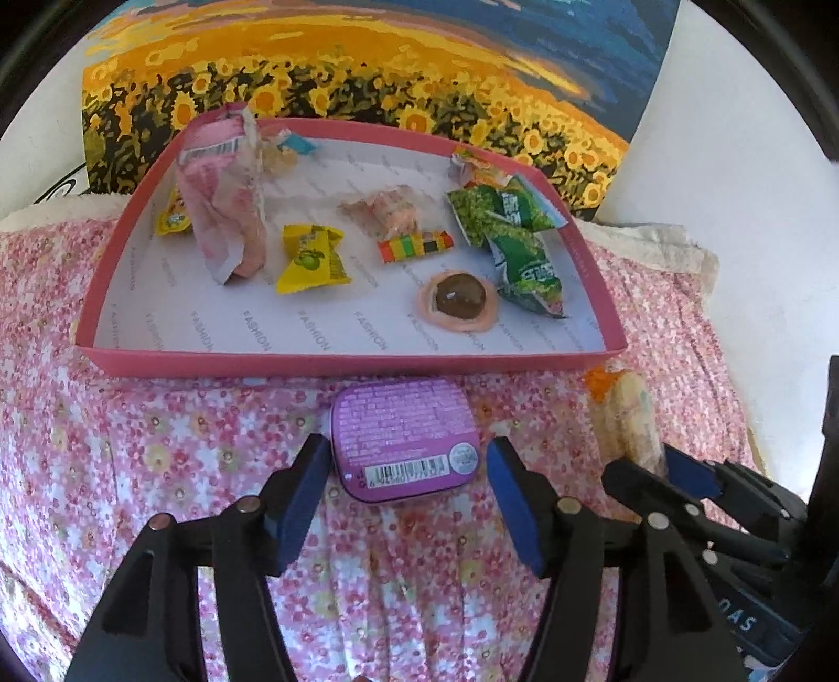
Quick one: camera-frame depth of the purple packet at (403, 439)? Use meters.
0.117 m
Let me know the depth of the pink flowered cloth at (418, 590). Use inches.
4.2 in
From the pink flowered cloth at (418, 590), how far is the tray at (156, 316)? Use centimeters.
17.0 cm
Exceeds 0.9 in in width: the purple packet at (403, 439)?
yes
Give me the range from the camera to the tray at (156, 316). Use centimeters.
11.8 cm
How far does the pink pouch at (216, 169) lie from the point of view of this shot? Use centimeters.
8.3 cm
